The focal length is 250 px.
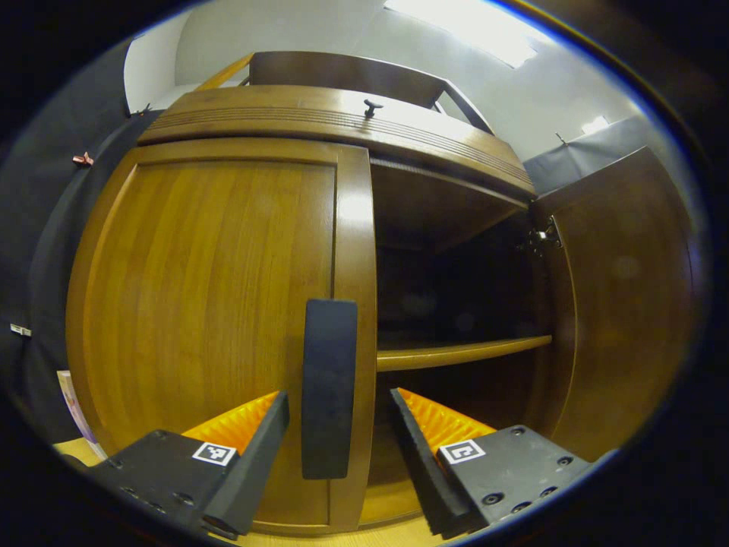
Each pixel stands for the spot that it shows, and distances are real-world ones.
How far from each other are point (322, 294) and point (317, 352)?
0.056 metres

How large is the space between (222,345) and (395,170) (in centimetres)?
25.8

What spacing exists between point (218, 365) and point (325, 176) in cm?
19.6

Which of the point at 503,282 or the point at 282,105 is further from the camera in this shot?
the point at 503,282

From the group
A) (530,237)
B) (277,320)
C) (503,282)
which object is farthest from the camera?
(503,282)

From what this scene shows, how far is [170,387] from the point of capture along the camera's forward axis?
11.5 centimetres

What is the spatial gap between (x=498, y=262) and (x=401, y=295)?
0.236m

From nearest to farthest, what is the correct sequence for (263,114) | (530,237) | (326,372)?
(326,372)
(263,114)
(530,237)

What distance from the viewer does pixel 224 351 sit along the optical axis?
138mm

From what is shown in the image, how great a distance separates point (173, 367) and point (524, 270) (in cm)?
45.8

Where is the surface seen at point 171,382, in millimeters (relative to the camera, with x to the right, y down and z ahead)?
(-135, 90, 116)

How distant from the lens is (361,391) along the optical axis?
0.503ft

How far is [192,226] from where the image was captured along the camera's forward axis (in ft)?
0.498

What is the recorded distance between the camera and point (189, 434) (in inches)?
2.50

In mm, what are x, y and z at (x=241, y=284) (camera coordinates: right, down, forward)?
(-85, 9, 154)

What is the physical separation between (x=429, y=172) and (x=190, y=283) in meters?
0.278

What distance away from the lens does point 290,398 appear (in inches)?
5.62

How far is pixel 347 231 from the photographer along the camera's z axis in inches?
7.43

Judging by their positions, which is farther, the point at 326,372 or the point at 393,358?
the point at 393,358

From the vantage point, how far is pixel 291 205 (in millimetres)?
183

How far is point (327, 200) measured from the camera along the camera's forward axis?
0.194m

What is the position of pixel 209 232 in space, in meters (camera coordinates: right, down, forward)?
(-0.117, -0.036, 0.155)

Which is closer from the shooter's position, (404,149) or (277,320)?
(277,320)
